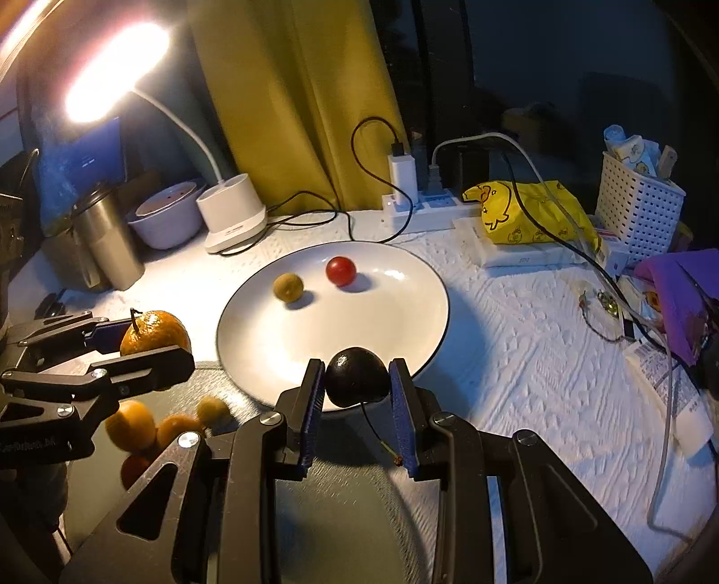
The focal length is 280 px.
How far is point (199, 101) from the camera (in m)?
0.293
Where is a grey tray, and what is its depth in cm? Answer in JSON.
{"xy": [342, 517], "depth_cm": 11.3}
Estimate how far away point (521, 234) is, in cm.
22.5
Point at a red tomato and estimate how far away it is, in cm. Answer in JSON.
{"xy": [340, 271], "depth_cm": 24.1}
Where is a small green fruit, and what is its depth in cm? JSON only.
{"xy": [288, 286], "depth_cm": 23.6}
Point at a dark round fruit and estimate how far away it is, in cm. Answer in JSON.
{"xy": [357, 378], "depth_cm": 11.0}
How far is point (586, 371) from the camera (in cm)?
14.6
